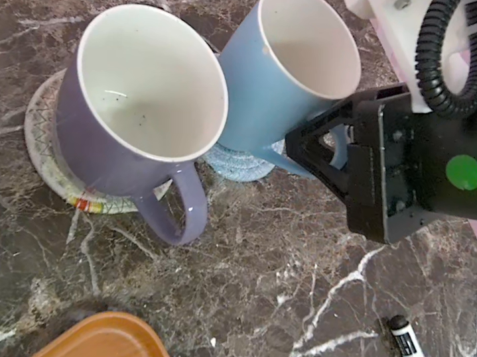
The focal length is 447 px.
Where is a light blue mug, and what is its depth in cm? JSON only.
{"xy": [286, 75], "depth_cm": 26.3}
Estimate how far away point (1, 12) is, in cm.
30.7
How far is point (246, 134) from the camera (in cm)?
31.0
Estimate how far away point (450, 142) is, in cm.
19.9
